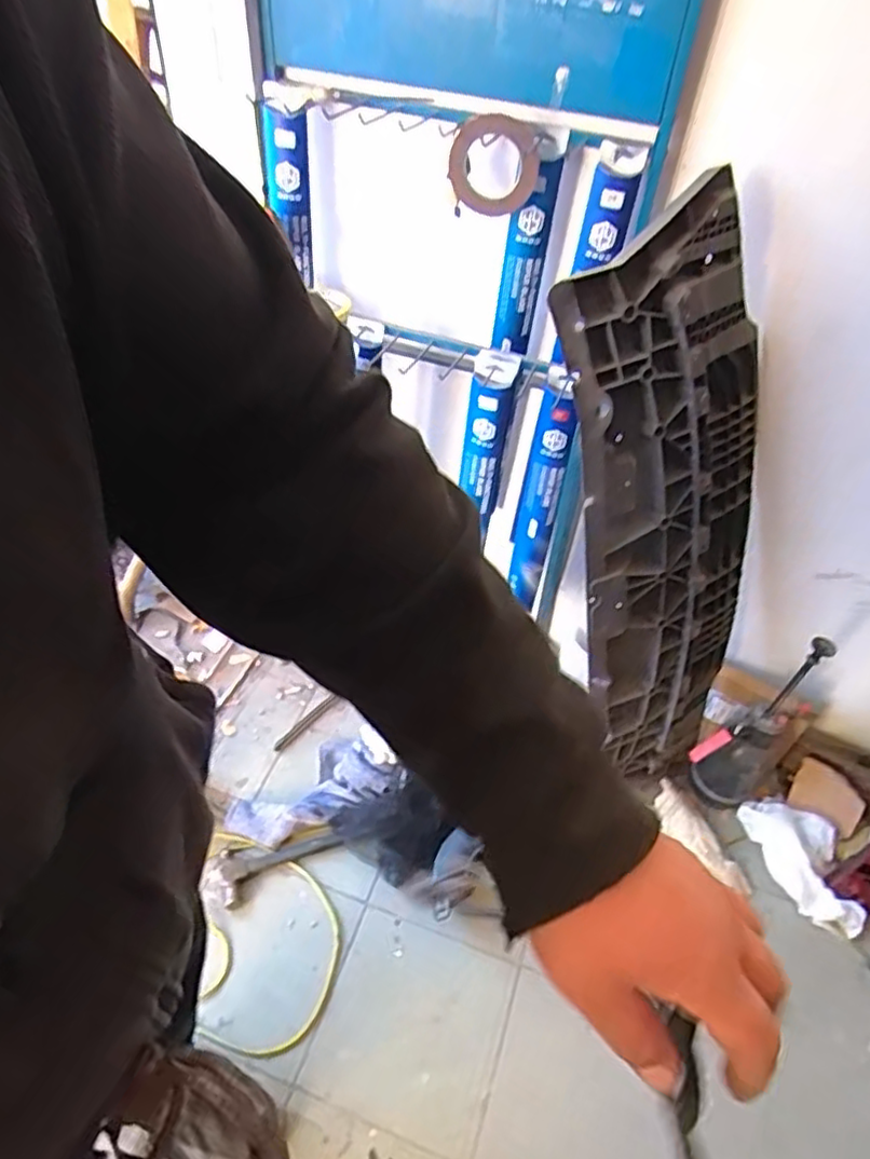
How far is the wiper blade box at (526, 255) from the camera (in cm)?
106.0
